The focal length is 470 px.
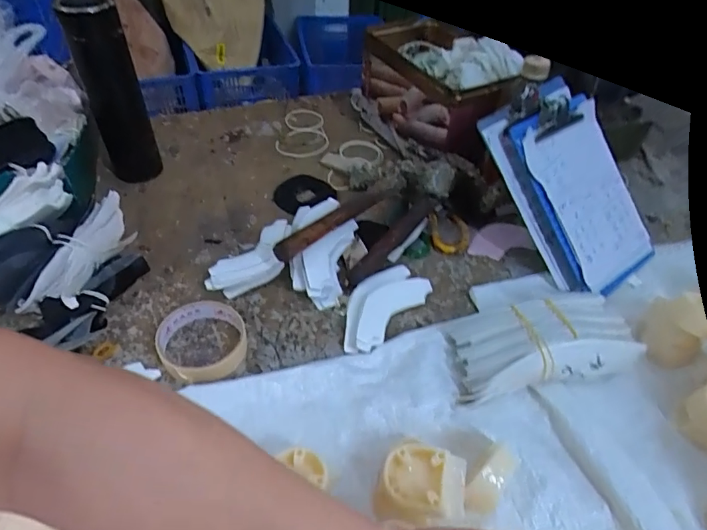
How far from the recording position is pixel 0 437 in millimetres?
174

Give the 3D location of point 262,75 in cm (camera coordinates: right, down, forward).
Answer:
(-36.1, -75.6, 186.4)

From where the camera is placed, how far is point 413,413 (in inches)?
16.81

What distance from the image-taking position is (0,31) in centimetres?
63.0

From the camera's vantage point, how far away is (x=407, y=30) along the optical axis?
0.833 metres

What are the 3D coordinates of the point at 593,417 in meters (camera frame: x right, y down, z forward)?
(0.224, 0.143, 0.438)

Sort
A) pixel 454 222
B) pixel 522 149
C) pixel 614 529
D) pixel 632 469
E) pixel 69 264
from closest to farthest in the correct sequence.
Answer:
1. pixel 614 529
2. pixel 632 469
3. pixel 69 264
4. pixel 522 149
5. pixel 454 222

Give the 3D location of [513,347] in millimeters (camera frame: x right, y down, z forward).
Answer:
(153, 79, 449)

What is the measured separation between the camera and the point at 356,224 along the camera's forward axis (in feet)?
1.906

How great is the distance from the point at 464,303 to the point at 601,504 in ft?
0.760

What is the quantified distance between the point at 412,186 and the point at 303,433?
0.356 meters

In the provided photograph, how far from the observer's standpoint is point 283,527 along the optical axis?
0.725 ft

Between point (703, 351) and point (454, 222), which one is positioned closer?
point (703, 351)

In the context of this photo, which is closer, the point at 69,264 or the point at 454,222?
the point at 69,264

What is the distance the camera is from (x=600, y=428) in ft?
1.421

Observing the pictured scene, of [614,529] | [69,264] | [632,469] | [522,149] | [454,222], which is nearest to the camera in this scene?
[614,529]

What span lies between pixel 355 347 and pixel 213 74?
1.644 metres

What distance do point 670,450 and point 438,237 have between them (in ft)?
1.083

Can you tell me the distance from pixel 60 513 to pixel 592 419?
42.4 cm

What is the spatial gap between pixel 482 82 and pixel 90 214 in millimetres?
512

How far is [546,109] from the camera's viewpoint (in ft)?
1.856

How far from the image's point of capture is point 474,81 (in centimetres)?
63.4

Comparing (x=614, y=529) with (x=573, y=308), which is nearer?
(x=614, y=529)
